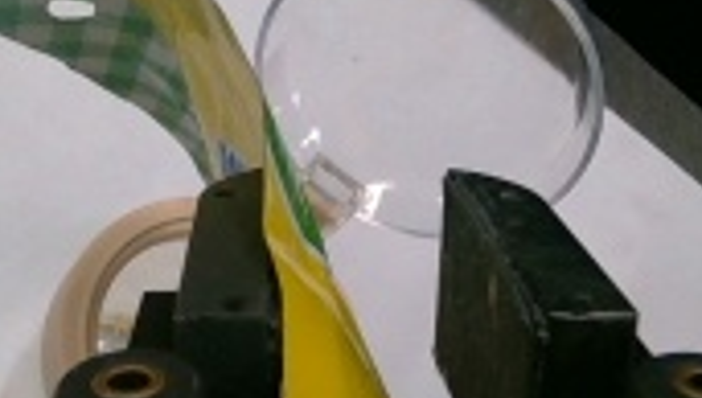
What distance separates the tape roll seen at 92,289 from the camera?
Approx. 19.9 centimeters.
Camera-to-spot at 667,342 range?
Approx. 41.5 centimeters.
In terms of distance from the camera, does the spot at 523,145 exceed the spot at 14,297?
No.
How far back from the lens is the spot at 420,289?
Approx. 36.2 centimeters.
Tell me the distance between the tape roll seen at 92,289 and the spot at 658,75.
Approx. 142.2 centimeters.
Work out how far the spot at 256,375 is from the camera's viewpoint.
Approx. 7.8 centimeters.
